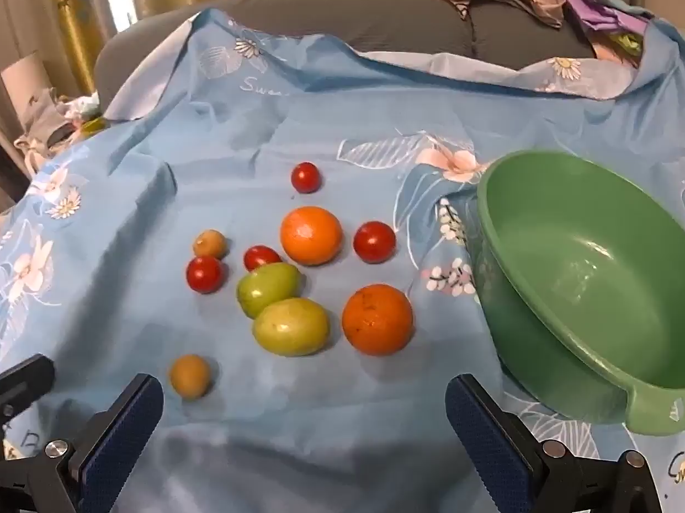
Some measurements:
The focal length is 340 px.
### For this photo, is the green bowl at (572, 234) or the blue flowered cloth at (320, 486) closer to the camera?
blue flowered cloth

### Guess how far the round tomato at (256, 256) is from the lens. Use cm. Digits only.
24.3

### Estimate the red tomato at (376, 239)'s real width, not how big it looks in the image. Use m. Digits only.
0.030

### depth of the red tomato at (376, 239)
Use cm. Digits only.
23.7

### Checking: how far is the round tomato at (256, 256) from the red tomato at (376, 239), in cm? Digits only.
8.6

